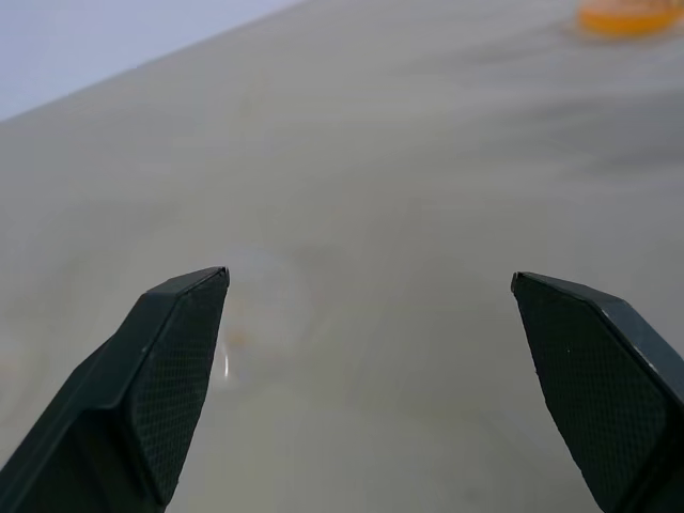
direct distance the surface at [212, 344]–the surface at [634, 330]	7.8 centimetres
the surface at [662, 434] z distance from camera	5.8 centimetres
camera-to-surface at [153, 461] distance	6.3 centimetres
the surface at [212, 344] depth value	8.9 centimetres
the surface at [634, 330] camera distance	6.7 centimetres
